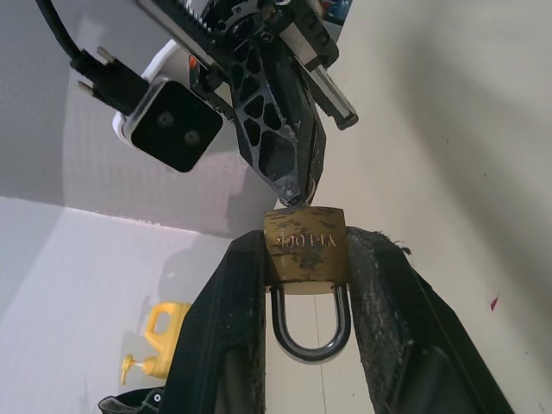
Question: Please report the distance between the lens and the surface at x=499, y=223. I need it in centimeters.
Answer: Around 17.4 centimeters.

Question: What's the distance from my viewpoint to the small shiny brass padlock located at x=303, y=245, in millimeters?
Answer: Approximately 90 millimeters.

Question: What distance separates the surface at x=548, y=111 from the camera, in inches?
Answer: Somewhere near 6.2 inches.

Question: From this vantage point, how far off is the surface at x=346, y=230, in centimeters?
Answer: Approximately 9.4 centimeters.

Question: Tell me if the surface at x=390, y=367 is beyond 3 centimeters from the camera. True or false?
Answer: true

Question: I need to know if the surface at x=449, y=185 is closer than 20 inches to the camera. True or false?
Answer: true

